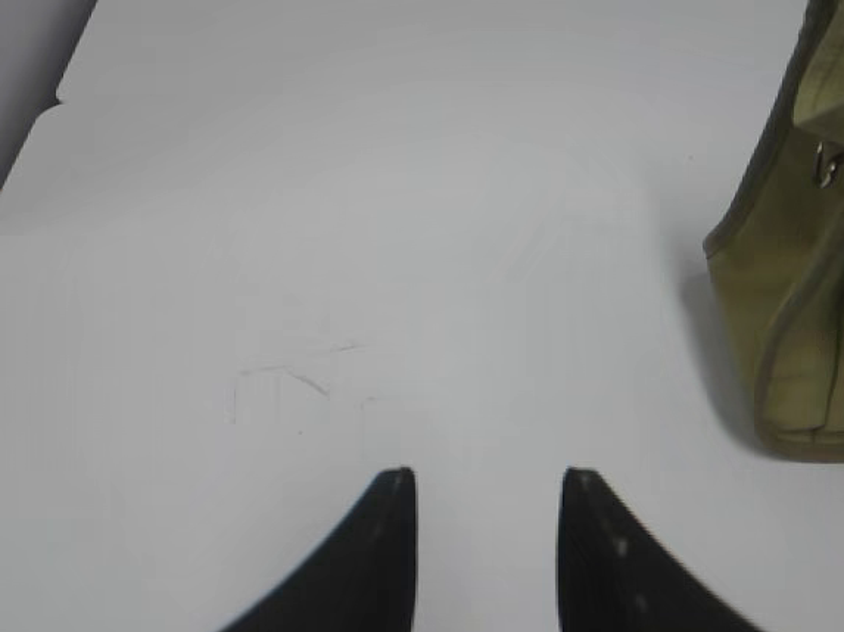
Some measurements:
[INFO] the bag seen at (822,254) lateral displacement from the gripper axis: right by 151 mm
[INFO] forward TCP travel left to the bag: 214 mm
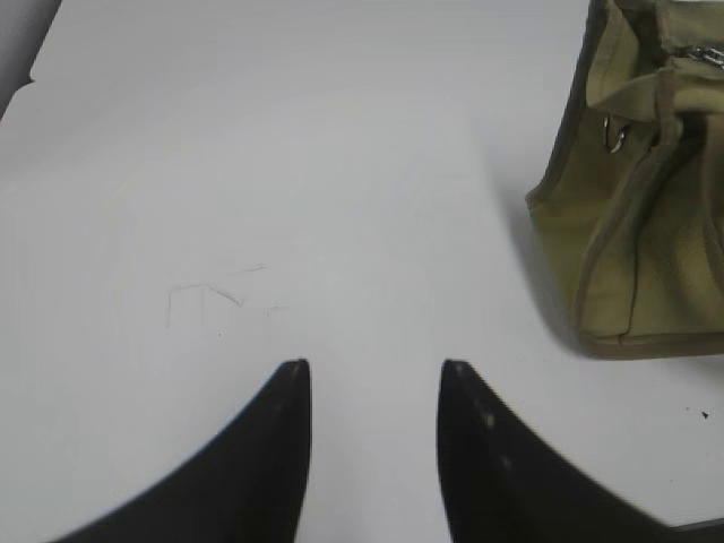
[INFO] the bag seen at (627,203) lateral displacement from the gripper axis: right by 150 mm
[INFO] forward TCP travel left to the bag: 217 mm
